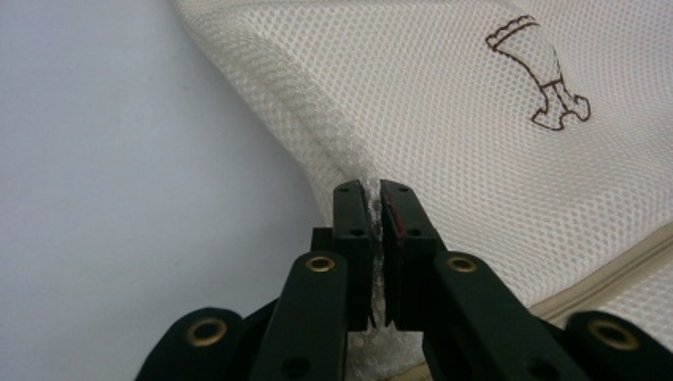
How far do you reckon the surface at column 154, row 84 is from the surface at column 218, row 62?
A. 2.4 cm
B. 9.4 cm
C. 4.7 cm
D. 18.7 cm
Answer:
C
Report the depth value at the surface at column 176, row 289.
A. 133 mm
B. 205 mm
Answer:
A
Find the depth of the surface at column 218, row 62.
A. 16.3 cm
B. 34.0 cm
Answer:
A
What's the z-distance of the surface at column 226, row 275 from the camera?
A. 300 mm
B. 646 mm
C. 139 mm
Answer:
C
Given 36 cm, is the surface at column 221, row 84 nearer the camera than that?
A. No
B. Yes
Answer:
B
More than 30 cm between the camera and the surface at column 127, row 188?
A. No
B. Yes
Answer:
A
